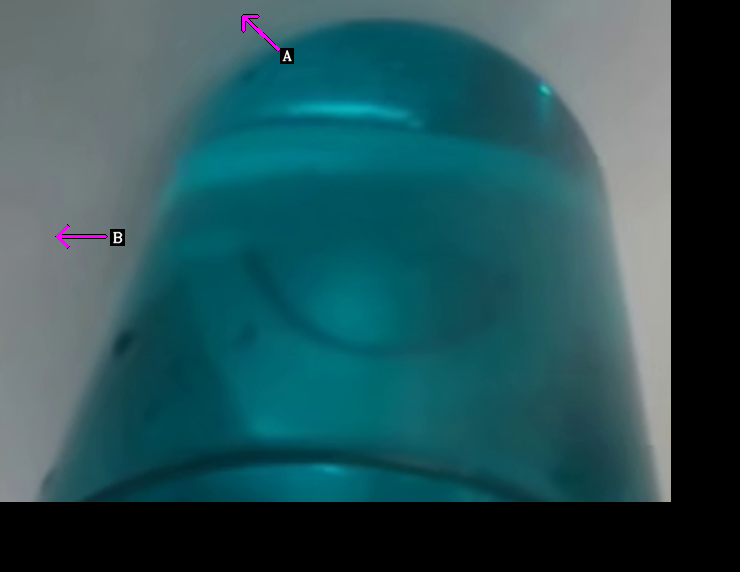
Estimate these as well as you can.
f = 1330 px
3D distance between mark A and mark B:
5.1cm.
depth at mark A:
18.9cm.
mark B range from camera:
21.5cm.
